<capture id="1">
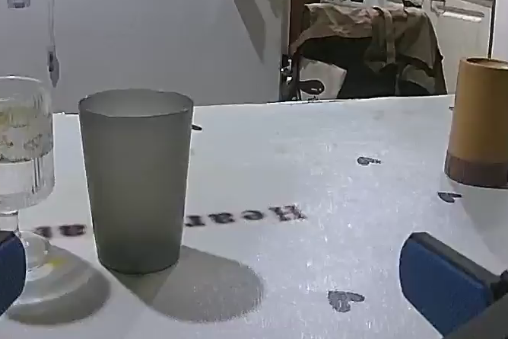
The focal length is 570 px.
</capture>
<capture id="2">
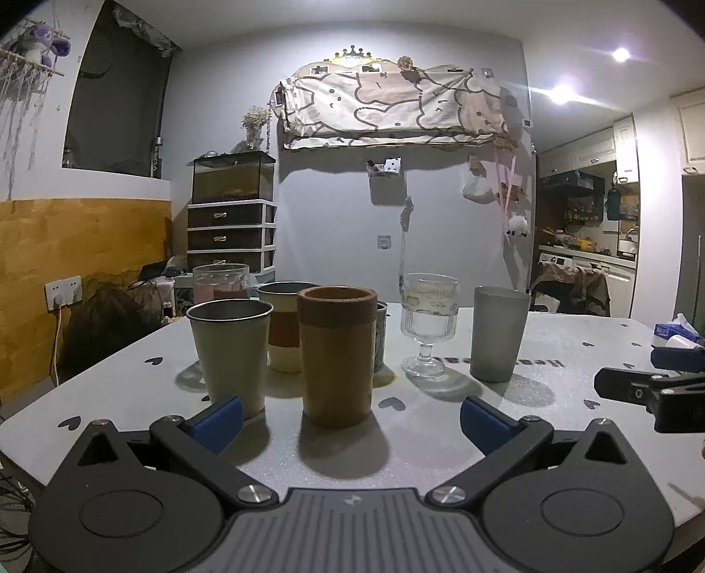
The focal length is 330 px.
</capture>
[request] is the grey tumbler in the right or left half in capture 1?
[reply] left
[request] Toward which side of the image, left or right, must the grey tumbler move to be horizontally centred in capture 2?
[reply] left
